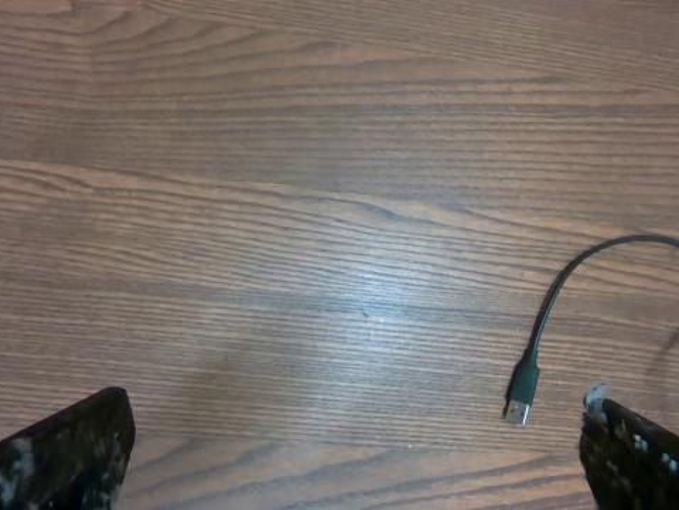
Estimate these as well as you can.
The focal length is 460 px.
Query: i need the depth for the spot at pixel 157,424
Answer in mm. Reply in plain English.
Result: It's roughly 275 mm from the lens.
Query: Could you figure out which of the spot at pixel 572,473 and the spot at pixel 128,425 is farther away? Reply in plain English.
Result: The spot at pixel 572,473 sits farther back.
Query: Camera distance of the spot at pixel 651,476 in mm? Reply in plain English.
Result: About 71 mm.
Query: How far off is the spot at pixel 279,81 from whoever took this picture in mm? Reply in plain English.
Result: It's roughly 333 mm from the lens.
Query: What's the distance to the spot at pixel 613,366 from the camera position in mm? Reply in plain English.
Result: I'd say 306 mm.
Query: If you stretched a string from the spot at pixel 572,473 straight to the spot at pixel 573,224, how long would it be in mm? Reply in plain English.
Result: 170 mm
